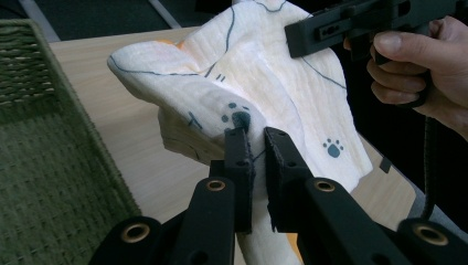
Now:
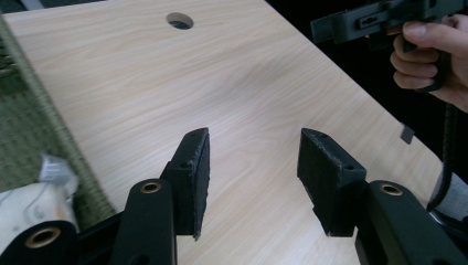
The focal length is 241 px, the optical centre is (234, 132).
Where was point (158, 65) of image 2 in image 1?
hidden
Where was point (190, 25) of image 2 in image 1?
hidden
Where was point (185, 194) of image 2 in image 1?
on the gripper
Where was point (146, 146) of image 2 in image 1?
[155, 166]
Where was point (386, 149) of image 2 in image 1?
[364, 181]
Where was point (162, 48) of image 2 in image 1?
hidden
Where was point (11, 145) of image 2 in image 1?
[40, 159]
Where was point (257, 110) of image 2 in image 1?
hidden
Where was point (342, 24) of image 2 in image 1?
moved
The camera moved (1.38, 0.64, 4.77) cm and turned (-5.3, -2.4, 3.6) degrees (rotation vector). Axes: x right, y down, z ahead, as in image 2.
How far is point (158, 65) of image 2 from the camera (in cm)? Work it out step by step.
In image 1: hidden, so can't triangulate
Estimated depth ≈ 36.5 cm
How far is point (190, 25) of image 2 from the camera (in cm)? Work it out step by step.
In image 1: hidden, so can't triangulate
Estimated depth ≈ 45.1 cm
